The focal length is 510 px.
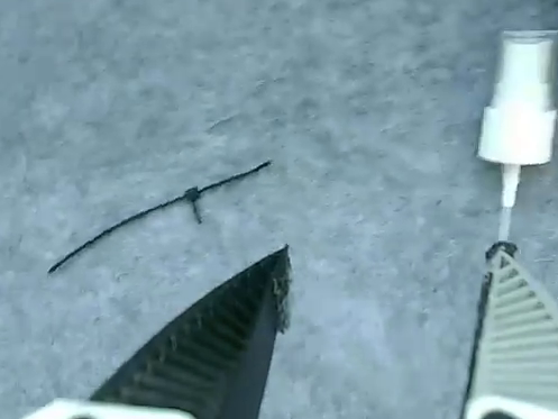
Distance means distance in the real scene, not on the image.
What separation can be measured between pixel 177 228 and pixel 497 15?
14.3 cm

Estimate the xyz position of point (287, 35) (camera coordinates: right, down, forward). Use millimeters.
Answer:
(3, -61, 177)

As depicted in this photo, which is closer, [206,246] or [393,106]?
[393,106]

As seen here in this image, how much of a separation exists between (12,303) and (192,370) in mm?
179

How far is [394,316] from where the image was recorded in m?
0.210

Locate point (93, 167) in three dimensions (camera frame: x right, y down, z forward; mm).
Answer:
(-74, -17, 208)

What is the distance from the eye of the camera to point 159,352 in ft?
0.319

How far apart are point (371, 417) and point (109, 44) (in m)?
0.190

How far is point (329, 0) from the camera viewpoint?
17.1 centimetres

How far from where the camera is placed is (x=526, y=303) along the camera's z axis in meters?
0.102

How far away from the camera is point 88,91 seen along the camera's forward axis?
19.7cm

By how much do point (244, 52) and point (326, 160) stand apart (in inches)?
1.94

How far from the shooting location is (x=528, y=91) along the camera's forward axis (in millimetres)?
156

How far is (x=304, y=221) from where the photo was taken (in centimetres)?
20.2

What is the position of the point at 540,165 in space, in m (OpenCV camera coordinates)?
(0.094, -0.016, 0.179)

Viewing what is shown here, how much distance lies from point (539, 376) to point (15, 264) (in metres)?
0.217

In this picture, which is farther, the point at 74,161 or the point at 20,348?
the point at 20,348

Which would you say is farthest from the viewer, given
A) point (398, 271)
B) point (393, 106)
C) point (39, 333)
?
point (39, 333)

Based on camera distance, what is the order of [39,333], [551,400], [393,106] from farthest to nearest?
[39,333], [393,106], [551,400]

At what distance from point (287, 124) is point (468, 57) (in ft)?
0.221

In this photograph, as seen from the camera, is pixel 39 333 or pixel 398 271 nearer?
pixel 398 271

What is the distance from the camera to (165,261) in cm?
21.8

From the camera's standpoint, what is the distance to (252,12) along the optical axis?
0.176 meters
